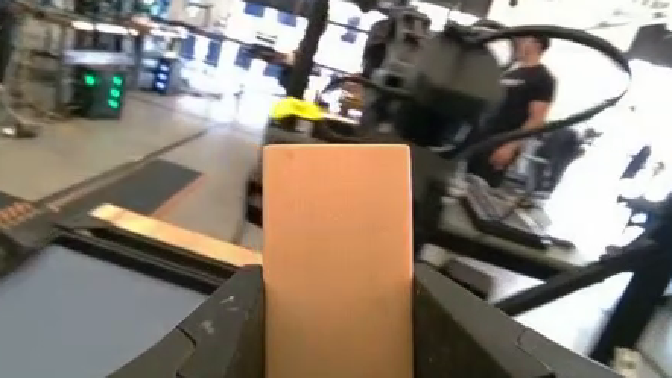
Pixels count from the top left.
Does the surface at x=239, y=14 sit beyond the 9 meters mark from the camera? no
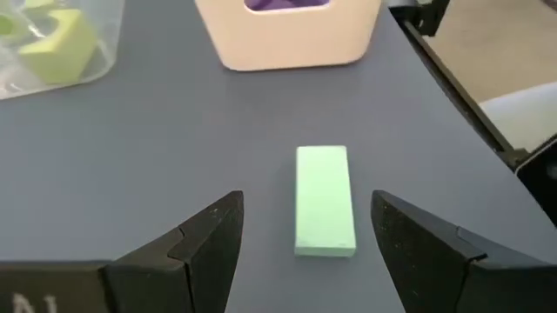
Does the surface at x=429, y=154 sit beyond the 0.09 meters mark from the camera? yes
